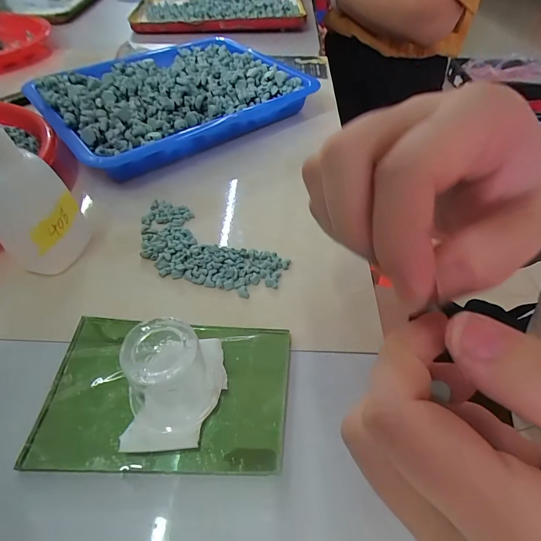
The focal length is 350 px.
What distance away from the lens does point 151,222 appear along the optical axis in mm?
228

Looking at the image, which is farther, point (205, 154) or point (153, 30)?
point (153, 30)

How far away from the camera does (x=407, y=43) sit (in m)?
0.613

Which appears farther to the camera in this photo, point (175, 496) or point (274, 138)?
point (274, 138)

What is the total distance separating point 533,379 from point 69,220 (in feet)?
0.713

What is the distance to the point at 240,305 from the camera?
0.190 m

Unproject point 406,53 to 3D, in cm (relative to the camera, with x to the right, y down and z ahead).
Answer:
(25.4, -40.6, 64.9)

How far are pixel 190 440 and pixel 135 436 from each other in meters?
0.022

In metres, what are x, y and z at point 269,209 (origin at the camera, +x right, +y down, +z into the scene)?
(-0.001, -0.043, 0.242)

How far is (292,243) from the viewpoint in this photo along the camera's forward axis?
0.221 m

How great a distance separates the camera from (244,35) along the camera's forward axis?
480 millimetres

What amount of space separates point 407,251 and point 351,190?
25 mm

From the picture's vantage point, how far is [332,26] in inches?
26.16

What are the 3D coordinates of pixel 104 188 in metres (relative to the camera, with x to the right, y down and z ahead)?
(-0.119, -0.059, 0.251)

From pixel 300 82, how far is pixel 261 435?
29.6 cm

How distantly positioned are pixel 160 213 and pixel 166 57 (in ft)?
0.743

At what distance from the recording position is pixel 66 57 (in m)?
0.427

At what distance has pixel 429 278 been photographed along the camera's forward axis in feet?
0.318

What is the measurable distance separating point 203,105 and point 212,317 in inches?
7.82

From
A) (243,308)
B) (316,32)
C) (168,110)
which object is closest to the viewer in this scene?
(243,308)

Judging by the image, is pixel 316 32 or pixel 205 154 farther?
pixel 316 32

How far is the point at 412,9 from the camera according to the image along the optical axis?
0.553 m

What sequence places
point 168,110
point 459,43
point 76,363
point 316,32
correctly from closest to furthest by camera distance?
point 76,363 → point 168,110 → point 316,32 → point 459,43
